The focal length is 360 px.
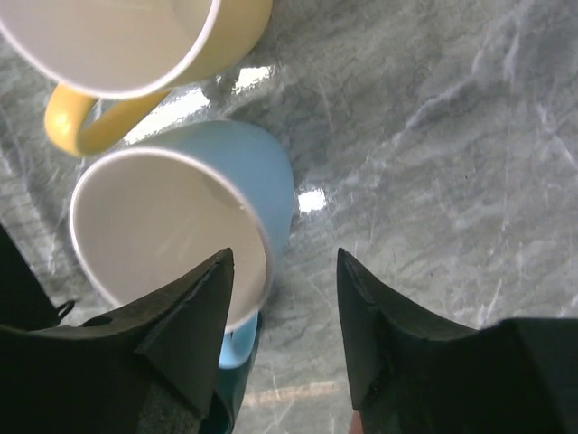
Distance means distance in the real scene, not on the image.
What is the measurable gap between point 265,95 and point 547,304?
0.226 m

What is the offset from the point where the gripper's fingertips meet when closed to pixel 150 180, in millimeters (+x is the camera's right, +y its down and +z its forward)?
(-59, -34, 8)

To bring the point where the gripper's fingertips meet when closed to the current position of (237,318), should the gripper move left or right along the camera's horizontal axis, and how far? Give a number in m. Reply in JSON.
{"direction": "left", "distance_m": 0.019}

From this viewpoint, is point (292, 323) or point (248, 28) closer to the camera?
point (248, 28)

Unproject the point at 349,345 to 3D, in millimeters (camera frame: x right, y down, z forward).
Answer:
(17, 40, 109)

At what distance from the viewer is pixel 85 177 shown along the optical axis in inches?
4.95

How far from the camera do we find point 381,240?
0.232 m

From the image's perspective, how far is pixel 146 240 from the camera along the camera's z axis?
167mm

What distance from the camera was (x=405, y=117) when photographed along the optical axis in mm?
197

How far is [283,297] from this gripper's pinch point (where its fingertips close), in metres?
0.125

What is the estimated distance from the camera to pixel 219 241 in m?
0.211

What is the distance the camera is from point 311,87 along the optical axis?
19.9 cm

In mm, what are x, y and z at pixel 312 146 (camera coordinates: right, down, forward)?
(10, -41, 213)

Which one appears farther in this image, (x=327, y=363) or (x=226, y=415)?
(x=327, y=363)

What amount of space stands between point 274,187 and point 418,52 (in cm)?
10.8

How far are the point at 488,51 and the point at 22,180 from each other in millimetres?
317

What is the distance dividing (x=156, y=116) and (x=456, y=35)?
0.176 metres

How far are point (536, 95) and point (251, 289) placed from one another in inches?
6.85

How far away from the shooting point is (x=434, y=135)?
0.651 ft

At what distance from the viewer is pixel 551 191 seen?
20.1 centimetres

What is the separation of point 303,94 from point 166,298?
0.147m

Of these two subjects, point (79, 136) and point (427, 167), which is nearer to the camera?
point (79, 136)

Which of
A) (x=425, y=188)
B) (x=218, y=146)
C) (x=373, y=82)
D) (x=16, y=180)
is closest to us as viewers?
(x=218, y=146)

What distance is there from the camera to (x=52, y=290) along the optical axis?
0.306 m

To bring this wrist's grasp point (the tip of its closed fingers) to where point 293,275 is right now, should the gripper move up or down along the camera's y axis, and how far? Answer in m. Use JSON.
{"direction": "down", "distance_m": 0.025}

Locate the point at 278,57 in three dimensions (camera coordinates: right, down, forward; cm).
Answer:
(-0.9, -8.7, 19.5)

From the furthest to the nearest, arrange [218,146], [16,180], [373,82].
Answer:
[16,180]
[373,82]
[218,146]
